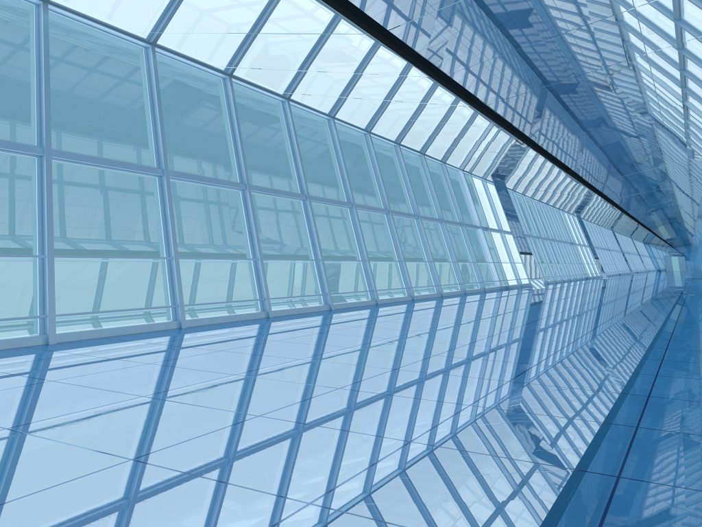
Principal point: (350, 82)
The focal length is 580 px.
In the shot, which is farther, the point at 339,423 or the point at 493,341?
the point at 493,341

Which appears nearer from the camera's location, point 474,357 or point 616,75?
point 474,357

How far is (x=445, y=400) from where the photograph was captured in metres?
4.00

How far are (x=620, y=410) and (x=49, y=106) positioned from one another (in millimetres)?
7214

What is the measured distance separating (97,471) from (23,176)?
60824 mm

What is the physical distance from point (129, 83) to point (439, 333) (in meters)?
52.9

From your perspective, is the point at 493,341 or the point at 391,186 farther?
the point at 391,186

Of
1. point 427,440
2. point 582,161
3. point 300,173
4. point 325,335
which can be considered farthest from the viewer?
point 582,161

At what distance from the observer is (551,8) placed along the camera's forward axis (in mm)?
7126

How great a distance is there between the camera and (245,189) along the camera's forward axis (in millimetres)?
10753

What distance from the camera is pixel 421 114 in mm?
12064

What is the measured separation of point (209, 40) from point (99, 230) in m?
49.6

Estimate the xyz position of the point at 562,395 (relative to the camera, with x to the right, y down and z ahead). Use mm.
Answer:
(1521, 2250, 4174)

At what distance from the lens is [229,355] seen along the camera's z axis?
583cm

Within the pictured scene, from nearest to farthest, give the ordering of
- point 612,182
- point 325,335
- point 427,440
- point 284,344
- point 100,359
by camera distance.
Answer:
point 427,440, point 100,359, point 284,344, point 325,335, point 612,182

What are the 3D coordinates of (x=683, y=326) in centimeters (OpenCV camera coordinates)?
(515, 378, 900)

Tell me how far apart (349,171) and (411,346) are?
34392 mm

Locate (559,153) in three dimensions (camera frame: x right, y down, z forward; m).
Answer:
(5.30, 1.80, 14.77)

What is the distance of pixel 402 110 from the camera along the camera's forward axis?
1201 centimetres

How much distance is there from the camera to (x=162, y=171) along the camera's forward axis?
29.8 feet

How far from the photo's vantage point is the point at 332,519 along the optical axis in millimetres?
2134

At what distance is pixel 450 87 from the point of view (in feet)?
30.9

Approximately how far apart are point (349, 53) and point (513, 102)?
3.69 meters
